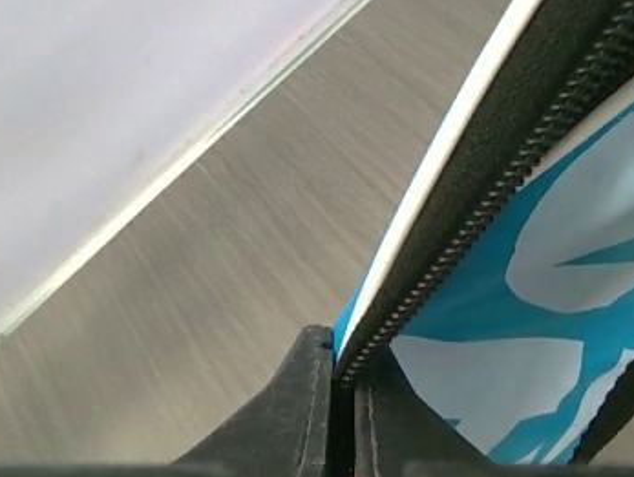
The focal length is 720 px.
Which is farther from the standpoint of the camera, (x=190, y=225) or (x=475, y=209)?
(x=190, y=225)

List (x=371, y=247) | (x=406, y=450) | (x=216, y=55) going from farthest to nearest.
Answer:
(x=216, y=55), (x=371, y=247), (x=406, y=450)

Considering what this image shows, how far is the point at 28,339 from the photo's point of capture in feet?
2.13

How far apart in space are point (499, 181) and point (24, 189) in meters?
0.65

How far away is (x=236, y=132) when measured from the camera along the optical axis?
0.65 metres

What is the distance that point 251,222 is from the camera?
1.949ft

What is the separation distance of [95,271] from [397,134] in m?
0.29

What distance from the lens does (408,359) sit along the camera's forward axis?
0.13 meters

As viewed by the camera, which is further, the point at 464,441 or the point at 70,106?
the point at 70,106

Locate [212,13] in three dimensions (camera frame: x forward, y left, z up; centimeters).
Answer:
(66.4, 9.4, 20.5)

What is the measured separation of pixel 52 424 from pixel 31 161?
23.6cm

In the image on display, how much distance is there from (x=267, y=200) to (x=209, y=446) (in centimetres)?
51.6

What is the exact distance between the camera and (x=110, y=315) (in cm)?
61.7

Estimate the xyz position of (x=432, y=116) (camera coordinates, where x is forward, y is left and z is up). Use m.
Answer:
(0.561, -0.091, 0.096)

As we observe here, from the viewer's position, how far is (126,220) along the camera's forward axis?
2.171ft

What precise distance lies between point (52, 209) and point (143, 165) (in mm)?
97

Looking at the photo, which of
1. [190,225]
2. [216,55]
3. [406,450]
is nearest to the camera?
[406,450]

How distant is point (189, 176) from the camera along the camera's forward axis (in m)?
0.65

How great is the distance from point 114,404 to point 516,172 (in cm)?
53.0

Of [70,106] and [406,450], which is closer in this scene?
[406,450]

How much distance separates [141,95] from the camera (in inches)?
26.71

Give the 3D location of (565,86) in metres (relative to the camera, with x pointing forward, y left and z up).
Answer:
(0.092, -0.032, 0.020)

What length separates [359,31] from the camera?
0.64m
